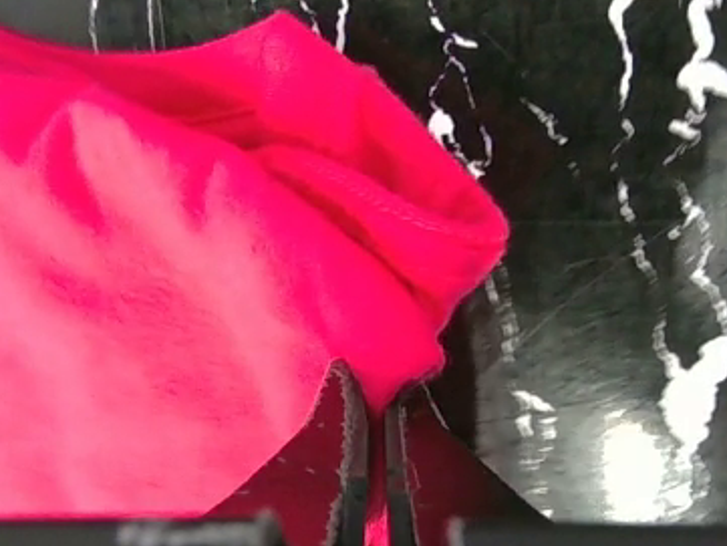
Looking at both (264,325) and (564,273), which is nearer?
(264,325)

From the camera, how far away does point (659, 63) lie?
0.162 meters

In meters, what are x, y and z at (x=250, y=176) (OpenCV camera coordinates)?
(-0.023, -0.019, 0.160)

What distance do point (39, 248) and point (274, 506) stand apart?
0.417 ft

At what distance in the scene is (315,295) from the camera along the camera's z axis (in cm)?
14.9

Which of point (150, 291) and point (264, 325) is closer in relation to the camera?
point (264, 325)

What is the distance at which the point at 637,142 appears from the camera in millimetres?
168

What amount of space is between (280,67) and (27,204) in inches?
2.62

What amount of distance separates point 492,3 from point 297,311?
0.079 meters

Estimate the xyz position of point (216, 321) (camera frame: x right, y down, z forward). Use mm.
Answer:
(-32, 11, 173)

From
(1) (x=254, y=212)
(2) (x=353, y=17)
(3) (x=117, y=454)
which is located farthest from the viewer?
(3) (x=117, y=454)

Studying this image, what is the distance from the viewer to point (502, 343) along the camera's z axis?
18.9 centimetres

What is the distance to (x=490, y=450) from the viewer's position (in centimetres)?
19.8

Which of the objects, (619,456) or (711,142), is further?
(619,456)

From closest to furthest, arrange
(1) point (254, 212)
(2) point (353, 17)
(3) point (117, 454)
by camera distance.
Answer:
(1) point (254, 212)
(2) point (353, 17)
(3) point (117, 454)

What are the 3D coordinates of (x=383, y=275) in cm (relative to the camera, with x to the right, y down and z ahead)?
(0.4, 0.0, 15.3)

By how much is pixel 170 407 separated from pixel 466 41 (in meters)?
0.109

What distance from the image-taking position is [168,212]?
167 millimetres

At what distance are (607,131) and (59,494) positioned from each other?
0.168 meters

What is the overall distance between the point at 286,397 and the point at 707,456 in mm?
100

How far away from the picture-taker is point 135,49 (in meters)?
0.196

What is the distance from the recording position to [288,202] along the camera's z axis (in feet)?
0.515

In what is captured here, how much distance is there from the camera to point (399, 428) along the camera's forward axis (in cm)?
11.0
